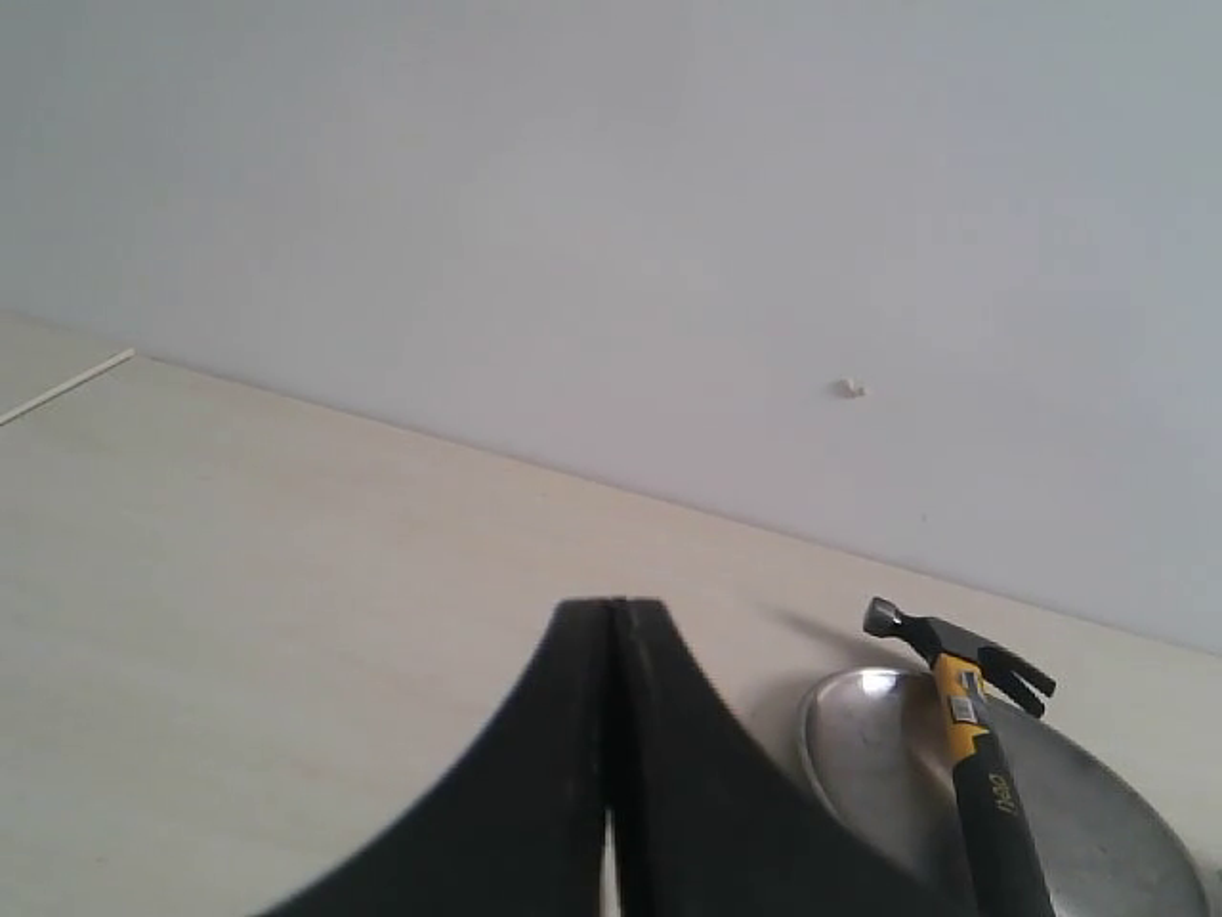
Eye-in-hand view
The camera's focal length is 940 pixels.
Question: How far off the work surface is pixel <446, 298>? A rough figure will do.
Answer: ~11 centimeters

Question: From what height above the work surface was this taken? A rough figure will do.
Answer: ~30 centimeters

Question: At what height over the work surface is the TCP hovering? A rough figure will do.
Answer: ~23 centimeters

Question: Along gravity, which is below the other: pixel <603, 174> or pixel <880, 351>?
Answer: Pixel <880, 351>

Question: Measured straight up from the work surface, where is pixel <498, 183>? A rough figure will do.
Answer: ~20 centimeters

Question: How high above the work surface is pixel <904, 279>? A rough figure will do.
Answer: ~21 centimeters

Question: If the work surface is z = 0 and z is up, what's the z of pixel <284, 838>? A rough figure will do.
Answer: ~0 centimeters

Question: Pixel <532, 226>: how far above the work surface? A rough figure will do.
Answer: ~18 centimeters

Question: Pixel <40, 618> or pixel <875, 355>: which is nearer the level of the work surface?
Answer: Pixel <40, 618>

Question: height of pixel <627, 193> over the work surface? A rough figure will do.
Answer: ~22 centimeters

